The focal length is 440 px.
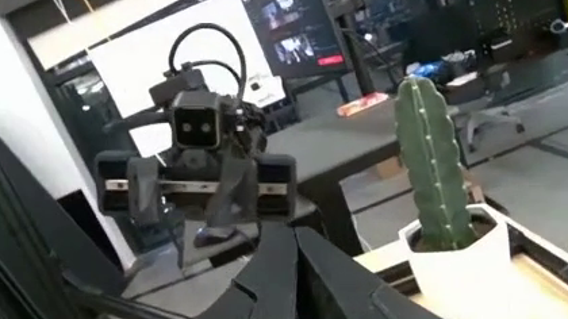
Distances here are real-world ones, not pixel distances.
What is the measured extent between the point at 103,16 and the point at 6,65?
0.835 m

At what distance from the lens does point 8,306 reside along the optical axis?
2654mm

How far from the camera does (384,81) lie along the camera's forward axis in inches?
144.73

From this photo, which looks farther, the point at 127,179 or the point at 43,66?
the point at 43,66

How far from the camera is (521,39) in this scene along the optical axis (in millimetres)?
2225

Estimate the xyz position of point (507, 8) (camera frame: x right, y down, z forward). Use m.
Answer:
(1.075, -0.728, 2.185)

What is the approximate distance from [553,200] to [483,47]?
3.016 ft

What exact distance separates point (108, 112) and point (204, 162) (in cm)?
343.5

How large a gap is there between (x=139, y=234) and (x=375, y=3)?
270.4 cm

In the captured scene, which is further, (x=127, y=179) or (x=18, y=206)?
(x=18, y=206)

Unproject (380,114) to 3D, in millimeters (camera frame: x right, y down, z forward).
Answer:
(289, -136, 1345)

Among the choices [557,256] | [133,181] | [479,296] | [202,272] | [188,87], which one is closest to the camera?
[133,181]

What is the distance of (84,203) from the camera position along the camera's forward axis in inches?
136.39

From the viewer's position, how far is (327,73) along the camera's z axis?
46.54 inches

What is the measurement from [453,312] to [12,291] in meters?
2.900

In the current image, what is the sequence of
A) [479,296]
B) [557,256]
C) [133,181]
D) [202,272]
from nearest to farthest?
[133,181], [479,296], [557,256], [202,272]

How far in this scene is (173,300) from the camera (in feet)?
9.453

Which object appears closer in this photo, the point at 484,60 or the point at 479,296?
the point at 479,296

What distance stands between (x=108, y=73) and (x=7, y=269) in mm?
1500

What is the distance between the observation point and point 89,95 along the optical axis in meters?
3.471

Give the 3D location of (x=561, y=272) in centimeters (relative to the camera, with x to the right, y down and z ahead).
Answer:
(39.4, 16.1, 64.1)

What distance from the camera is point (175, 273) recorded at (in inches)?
129.79

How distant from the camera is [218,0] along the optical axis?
10.360 feet
